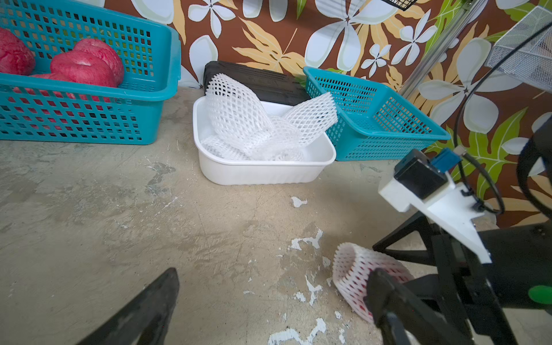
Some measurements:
Please tell me the depth of the surface at (240, 65) as seen from the camera. Tell me briefly.
The distance between the lens and the surface at (240, 65) is 47.0 cm.
Please tell me the depth of the surface at (343, 301) as seen from the camera. Tell me briefly.
The distance between the lens and the surface at (343, 301) is 25.2 cm.
Please tell me the depth of the surface at (195, 186) as seen from the camera. Tell me briefly.
The distance between the lens and the surface at (195, 186) is 29.4 cm.
Please tell me the depth of the surface at (139, 259) as seen from the camera. Tell me briefly.
The distance between the lens and the surface at (139, 259) is 21.2 cm.
Please tell me the depth of the surface at (125, 325) as seen from the camera. Tell me briefly.
The distance between the lens and the surface at (125, 325) is 6.2 cm.
